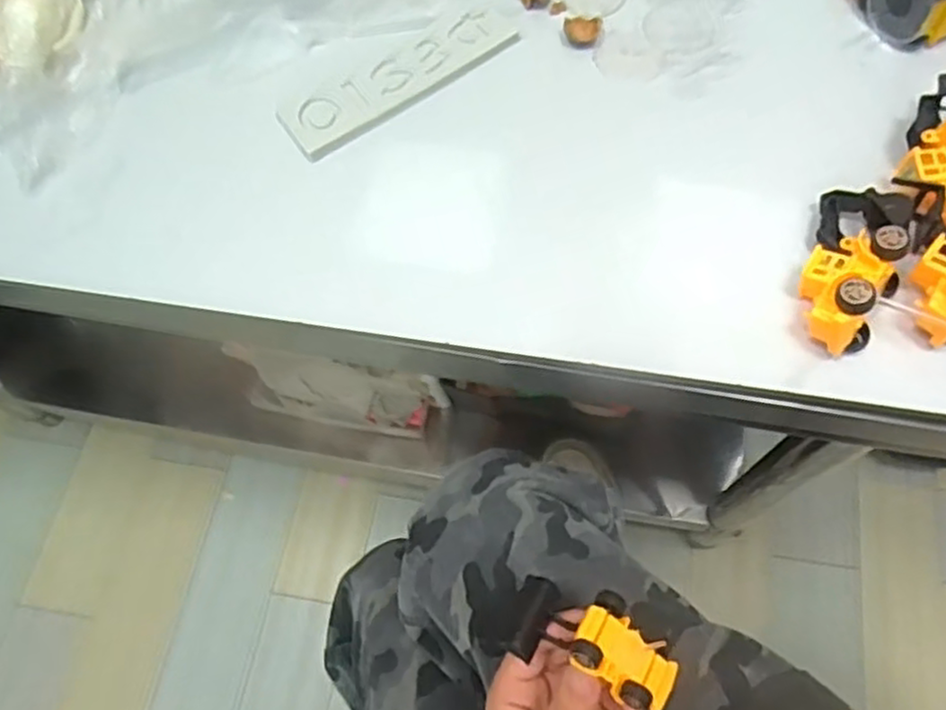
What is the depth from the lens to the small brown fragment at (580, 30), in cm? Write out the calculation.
Edges: (562, 30), (602, 30)
Physical size parallel to the image plane ≈ 2.2 cm
Size in pixels = 602 - 562 = 40 px
Focal length ≈ 710 px
Distance from the camera = focal length · physical size / size in pixels = 710 · 2.2 / 40 = 39.1 cm
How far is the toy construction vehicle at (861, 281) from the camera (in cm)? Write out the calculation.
Edges: (874, 192), (830, 354)
Physical size parallel to the image plane ≈ 7.4 cm
Size in pixels = √((874 - 830)² + (354 - 192)²) = 168 px
Distance from the camera = focal length · physical size / size in pixels = 710 · 7.4 / 168 = 31.3 cm
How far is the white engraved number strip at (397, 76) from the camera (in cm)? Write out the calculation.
Edges: (291, 138), (500, 13)
Physical size parallel to the image plane ≈ 13.1 cm
Size in pixels = √((500 - 291)² + (138 - 13)²) = 244 px
Distance from the camera = focal length · physical size / size in pixels = 710 · 13.1 / 244 = 38.1 cm
